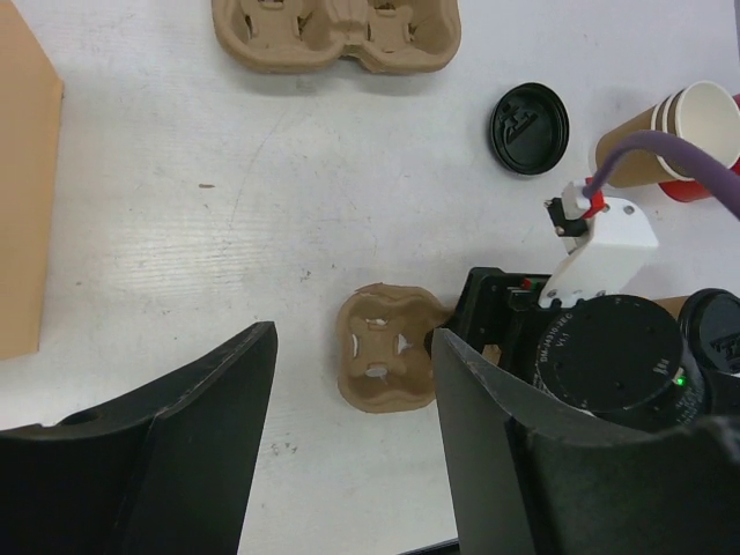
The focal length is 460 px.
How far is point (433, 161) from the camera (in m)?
0.453
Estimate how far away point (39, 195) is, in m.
0.320
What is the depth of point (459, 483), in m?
0.106
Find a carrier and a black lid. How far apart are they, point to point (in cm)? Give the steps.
Carrier: at (382, 347), depth ≈ 42.3 cm
Black lid: at (719, 335), depth ≈ 43.6 cm
Offset across the image ≈ 32.8 cm
Depth offset = 43.6 - 42.3 = 1.3 cm
Straight-line distance = √(offset across the image² + depth offset²) = √(32.8² + 1.3²) = 32.8 cm
